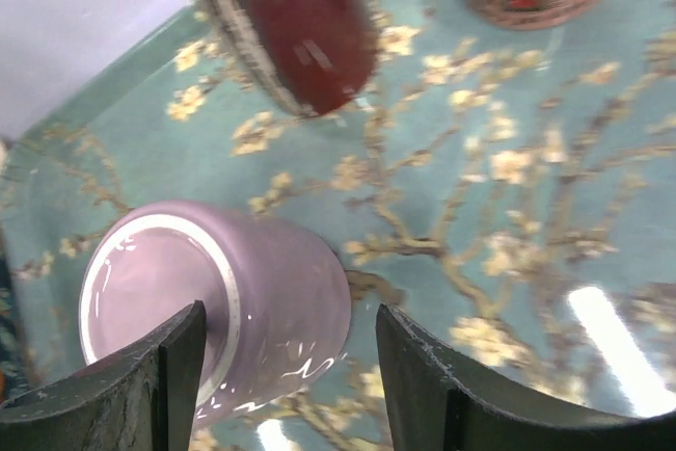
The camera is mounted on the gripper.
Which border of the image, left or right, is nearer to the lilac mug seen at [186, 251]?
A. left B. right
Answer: A.
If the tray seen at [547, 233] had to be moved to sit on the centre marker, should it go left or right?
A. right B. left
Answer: B.
